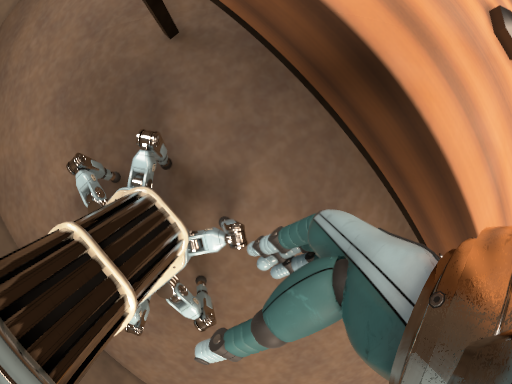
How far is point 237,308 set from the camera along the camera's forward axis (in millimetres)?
948

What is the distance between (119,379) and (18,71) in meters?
1.90

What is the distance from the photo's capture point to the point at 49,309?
0.21 m

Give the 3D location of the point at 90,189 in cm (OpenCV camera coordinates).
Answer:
(-52.0, -0.8, 62.0)

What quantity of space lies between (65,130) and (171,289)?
0.88 metres

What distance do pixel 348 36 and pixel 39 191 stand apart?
1388 millimetres

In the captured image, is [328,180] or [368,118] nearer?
[368,118]

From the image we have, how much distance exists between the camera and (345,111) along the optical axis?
0.15 metres

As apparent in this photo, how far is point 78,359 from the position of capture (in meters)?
0.21

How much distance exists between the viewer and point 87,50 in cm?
78.9

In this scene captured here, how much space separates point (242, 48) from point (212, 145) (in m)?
0.41

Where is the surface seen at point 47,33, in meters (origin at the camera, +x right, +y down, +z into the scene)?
(-1.189, -0.904, 0.751)

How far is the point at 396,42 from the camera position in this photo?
8.1cm

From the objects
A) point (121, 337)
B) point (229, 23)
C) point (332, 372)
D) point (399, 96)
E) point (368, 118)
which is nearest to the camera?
point (399, 96)

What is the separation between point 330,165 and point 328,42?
82.7 centimetres

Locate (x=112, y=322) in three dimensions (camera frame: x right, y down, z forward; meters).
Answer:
(-0.245, 0.223, 0.310)

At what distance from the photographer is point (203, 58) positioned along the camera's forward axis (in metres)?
0.82

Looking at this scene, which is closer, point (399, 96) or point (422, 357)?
point (422, 357)

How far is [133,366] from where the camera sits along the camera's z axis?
0.99m

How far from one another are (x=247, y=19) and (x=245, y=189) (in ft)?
2.48

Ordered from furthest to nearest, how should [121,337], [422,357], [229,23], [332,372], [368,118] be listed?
[332,372], [121,337], [229,23], [368,118], [422,357]

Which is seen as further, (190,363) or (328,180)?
(190,363)

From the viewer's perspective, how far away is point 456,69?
8.2cm
